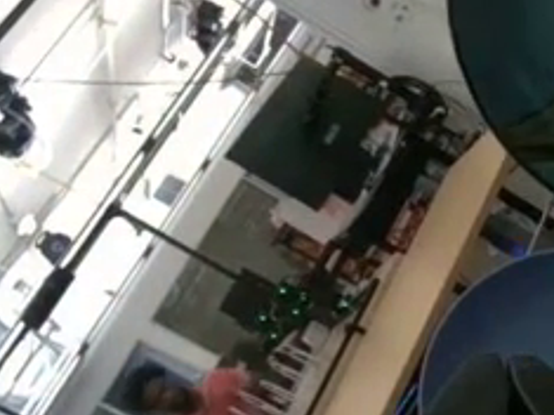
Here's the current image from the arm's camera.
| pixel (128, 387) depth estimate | 3678mm. |
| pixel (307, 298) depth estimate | 3119mm. |
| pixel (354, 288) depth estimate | 3002mm. |
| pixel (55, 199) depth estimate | 4348mm. |
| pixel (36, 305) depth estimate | 3220mm. |
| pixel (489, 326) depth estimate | 480mm. |
